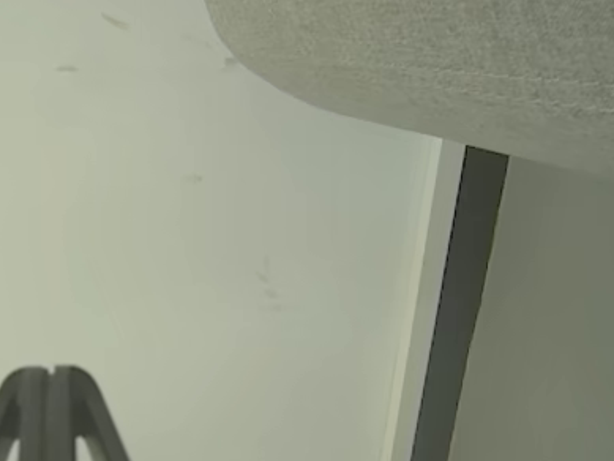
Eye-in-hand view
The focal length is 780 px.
Operator: What's the distance to pixel column 103, row 321 from the camera position, in centimetres? Format: JSON
Robot: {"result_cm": 64.7}
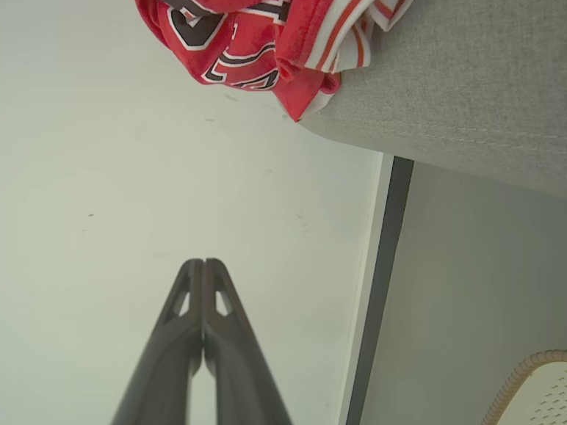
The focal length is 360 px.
Operator: What's the distance to pixel column 418, row 122 from the camera position, in centimetres? Format: JSON
Robot: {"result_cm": 23.3}
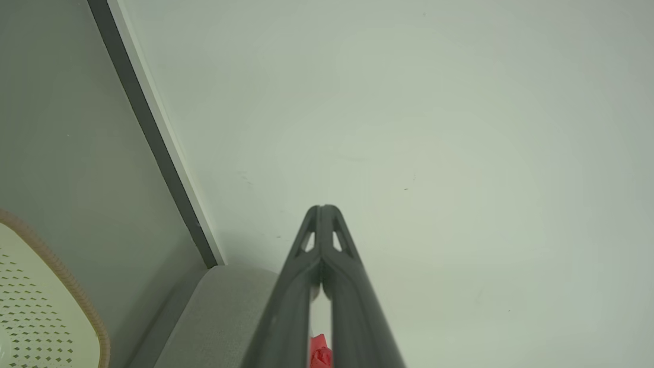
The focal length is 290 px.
Operator: What's the distance to pixel column 479, row 198 from the camera position, in centimetres? Format: JSON
Robot: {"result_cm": 60.8}
